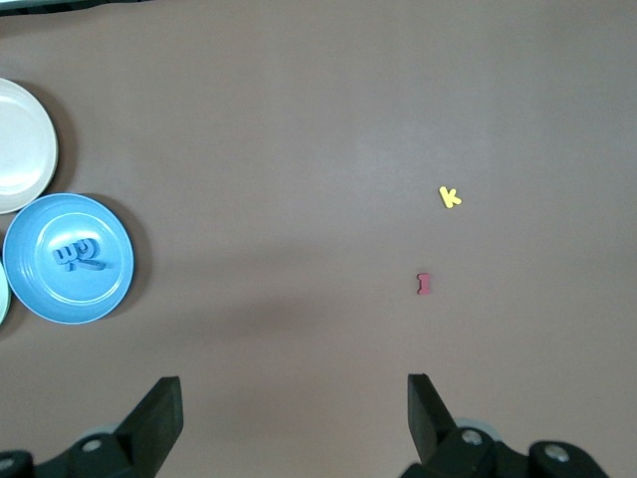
[request] If I'm looking through this camera, how far away is the point at <217, 395> in centimetres?
[reply] I'd estimate 61 centimeters.
[request] Find the red letter. Give the pixel, then the depth in centimetres.
[reply] <425, 285>, 58 centimeters
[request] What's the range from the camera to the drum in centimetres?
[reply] No drum in view, so I can't say.
